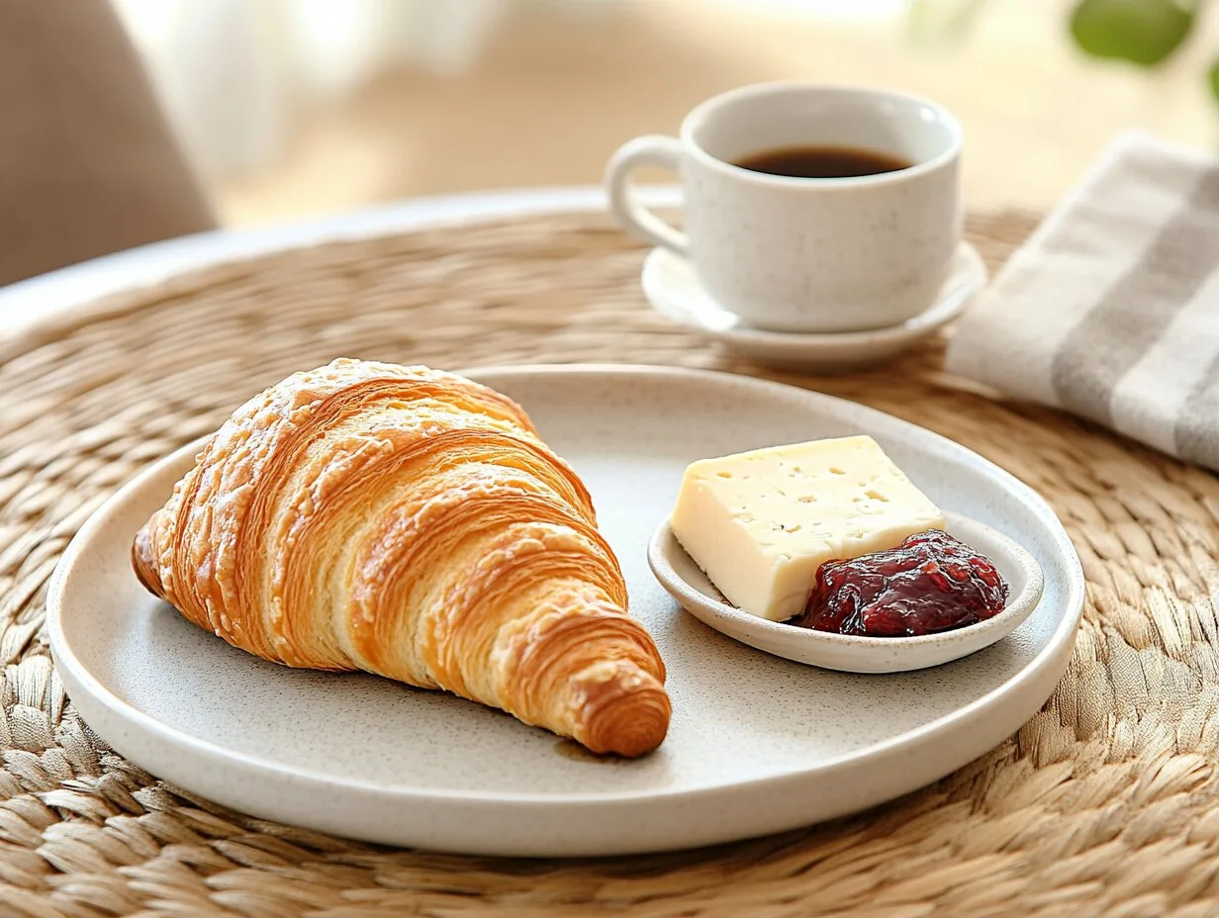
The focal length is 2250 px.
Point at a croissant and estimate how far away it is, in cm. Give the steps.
Position in the image: (410, 550)
Edges: (198, 462), (662, 664)
Span in pixels = sqrt((662 - 198)^2 + (664 - 462)^2) = 506 px
Actual span ≈ 12.2 cm
Depth = focal length * actual span / span in pixels = 2250 * 12.2 / 506 = 54.2 cm
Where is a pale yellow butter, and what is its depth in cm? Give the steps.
Position in the image: (793, 517)
Edges: (681, 541), (919, 491)
Span in pixels = sqrt((919 - 681)^2 + (541 - 491)^2) = 243 px
Actual span ≈ 6.3 cm
Depth = focal length * actual span / span in pixels = 2250 * 6.3 / 243 = 58.3 cm
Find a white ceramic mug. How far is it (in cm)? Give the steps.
Position in the image: (808, 217)
Edges: (606, 183), (960, 222)
Span in pixels = sqrt((960 - 606)^2 + (222 - 183)^2) = 356 px
Actual span ≈ 11.2 cm
Depth = focal length * actual span / span in pixels = 2250 * 11.2 / 356 = 70.8 cm
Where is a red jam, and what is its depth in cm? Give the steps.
Position in the image: (904, 591)
Edges: (793, 619), (1002, 578)
Span in pixels = sqrt((1002 - 793)^2 + (619 - 578)^2) = 213 px
Actual span ≈ 5.2 cm
Depth = focal length * actual span / span in pixels = 2250 * 5.2 / 213 = 54.9 cm
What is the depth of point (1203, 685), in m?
0.557
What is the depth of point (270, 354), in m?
0.731
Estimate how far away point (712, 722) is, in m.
0.532
